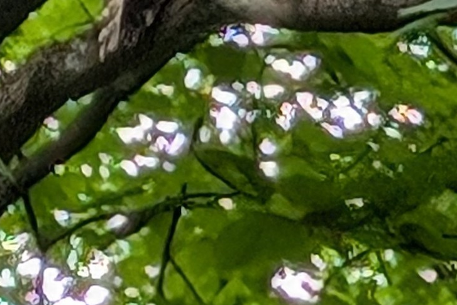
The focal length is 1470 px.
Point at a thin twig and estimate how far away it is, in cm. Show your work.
Pixel: (168, 245)
Endpoints: (159, 295), (185, 183)
Apparent size = √((185 − 159)² + (295 − 183)²) = 115 px
Actual size ≈ 22.3 cm
Depth = focal length × actual size / apparent size = 1470 × 22.3 / 115 = 285.1 cm
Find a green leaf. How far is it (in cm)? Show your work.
Pixel: (261, 241)
Endpoints: (215, 246), (307, 236)
Apparent size = √((307 − 215)² + (246 − 236)²) = 93 px
Actual size ≈ 12.6 cm
Depth = focal length × actual size / apparent size = 1470 × 12.6 / 93 = 199.2 cm
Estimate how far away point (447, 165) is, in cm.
236.8
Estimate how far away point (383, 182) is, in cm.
232.7
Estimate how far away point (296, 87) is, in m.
3.210
